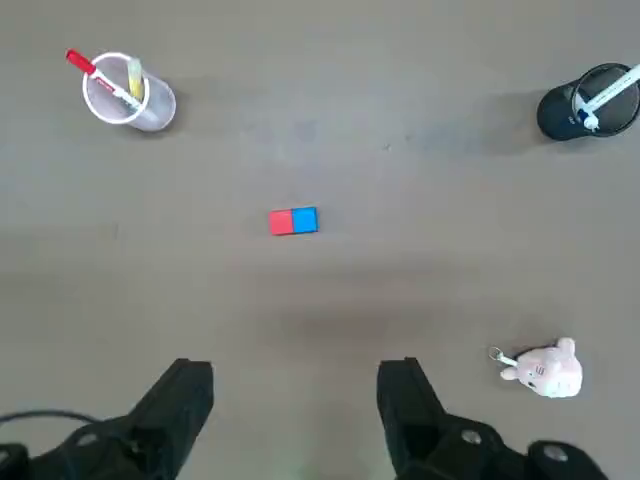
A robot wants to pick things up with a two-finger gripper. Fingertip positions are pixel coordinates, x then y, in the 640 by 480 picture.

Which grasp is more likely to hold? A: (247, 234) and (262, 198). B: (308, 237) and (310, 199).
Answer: B

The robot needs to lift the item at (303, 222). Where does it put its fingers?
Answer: [[294, 201], [296, 237]]

